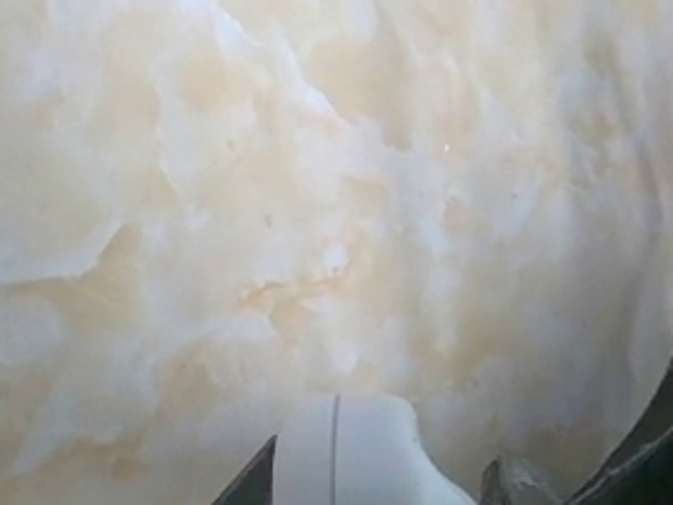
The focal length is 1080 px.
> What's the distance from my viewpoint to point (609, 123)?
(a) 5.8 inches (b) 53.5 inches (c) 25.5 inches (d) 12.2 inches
(d)
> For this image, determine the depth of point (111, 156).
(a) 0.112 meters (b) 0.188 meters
(b)
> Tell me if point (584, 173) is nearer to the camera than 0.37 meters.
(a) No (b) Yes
(b)
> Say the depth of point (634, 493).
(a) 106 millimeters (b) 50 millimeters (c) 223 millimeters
(c)
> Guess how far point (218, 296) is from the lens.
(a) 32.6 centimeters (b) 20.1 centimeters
(b)
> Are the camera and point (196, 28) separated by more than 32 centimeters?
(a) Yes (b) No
(b)
